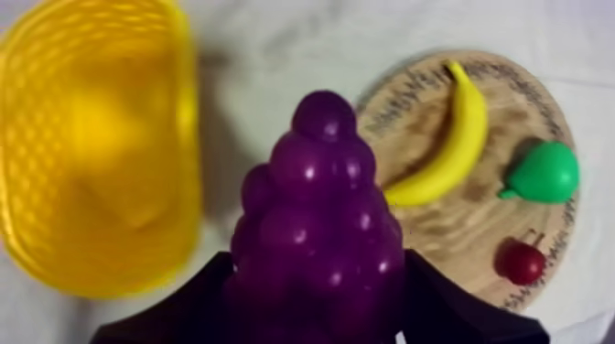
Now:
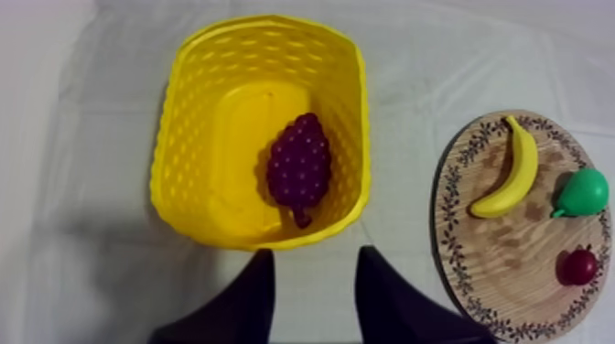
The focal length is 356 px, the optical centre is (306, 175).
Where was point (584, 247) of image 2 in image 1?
[536, 234]
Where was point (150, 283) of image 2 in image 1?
hidden
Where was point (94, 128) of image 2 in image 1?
out of view
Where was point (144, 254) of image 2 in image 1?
hidden
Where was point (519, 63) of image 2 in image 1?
out of view
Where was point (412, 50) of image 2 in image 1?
out of view
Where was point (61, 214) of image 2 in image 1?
out of view
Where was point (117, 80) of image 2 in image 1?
out of view
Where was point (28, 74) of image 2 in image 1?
out of view
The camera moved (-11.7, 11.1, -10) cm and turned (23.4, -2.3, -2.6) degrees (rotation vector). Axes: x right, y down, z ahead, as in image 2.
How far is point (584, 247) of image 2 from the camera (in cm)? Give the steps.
In image 1: (536, 234)
Lens distortion: too large to triangulate
Depth by eye ≈ 38.4 cm
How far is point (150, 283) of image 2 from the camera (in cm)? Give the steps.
In image 1: hidden, so can't triangulate
Depth by eye ≈ 37.3 cm
